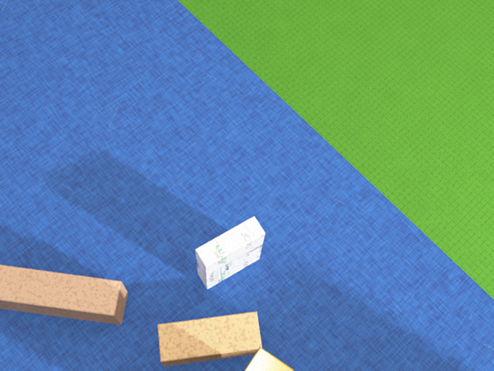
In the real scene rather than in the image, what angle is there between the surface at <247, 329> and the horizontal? 0°.
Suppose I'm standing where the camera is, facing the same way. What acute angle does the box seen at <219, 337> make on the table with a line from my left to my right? 8°.
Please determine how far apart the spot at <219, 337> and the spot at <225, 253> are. 7.1 centimeters.
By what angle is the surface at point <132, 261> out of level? 0°.
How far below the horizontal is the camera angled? 67°.
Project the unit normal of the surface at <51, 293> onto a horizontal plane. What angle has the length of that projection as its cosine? 90°.
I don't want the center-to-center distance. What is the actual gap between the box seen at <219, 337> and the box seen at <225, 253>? 3.0 centimeters.
